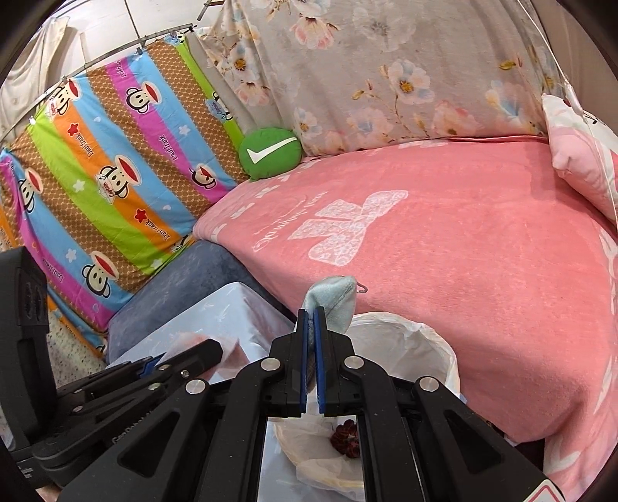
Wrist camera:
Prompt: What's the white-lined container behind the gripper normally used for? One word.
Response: trash

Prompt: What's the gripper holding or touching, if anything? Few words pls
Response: a pale grey-blue cloth-like item

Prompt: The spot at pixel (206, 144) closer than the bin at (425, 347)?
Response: nope

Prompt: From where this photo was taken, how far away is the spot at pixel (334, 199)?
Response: The scene depth at the spot at pixel (334, 199) is 0.660 m.

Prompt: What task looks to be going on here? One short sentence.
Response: The gripper seems to be holding a soft greyish item over a lined bin, maybe to drop it in.

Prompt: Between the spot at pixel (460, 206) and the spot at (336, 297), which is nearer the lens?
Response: Comparing how far the spot at (336, 297) and the spot at pixel (460, 206) are from the camera, the nearer is the spot at (336, 297).

